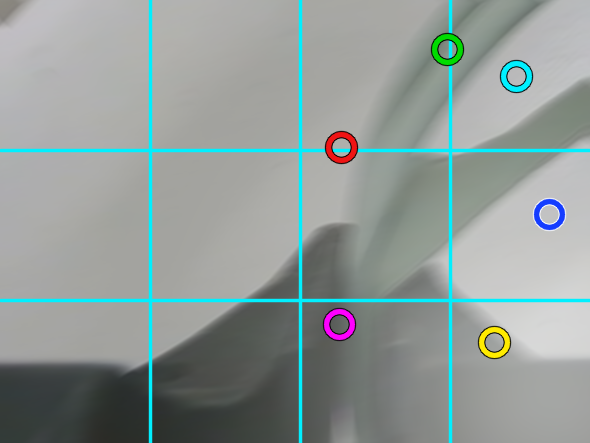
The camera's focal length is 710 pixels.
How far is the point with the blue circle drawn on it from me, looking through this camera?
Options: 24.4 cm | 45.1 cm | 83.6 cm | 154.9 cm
45.1 cm
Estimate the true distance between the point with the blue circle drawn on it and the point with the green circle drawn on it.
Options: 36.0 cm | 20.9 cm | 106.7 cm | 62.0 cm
36.0 cm
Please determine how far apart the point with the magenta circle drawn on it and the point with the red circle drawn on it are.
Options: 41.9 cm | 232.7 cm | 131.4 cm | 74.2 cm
41.9 cm
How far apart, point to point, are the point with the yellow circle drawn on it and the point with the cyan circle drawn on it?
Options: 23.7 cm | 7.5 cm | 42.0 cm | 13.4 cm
42.0 cm
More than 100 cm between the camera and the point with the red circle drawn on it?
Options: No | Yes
No
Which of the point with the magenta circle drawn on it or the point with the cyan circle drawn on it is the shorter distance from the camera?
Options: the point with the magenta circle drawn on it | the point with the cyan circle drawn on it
the point with the magenta circle drawn on it
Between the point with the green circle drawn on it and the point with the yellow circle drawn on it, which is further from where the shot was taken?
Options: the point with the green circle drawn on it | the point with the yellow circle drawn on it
the point with the green circle drawn on it
